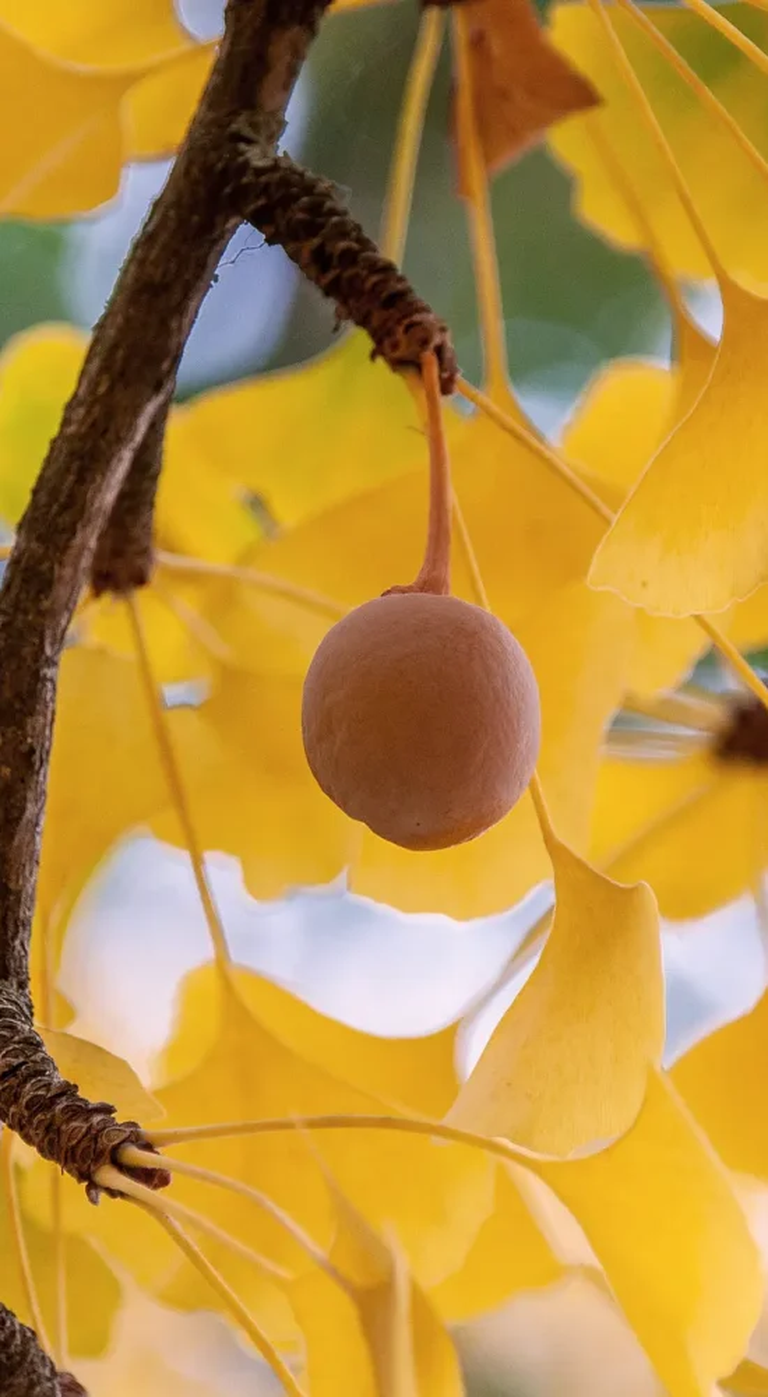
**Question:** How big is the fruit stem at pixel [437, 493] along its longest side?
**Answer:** 2.4 cm.

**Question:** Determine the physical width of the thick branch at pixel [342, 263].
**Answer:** 0.7 cm.

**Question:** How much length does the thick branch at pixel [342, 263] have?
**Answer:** 3.2 cm.

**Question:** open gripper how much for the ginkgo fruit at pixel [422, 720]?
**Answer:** 2.4 cm.

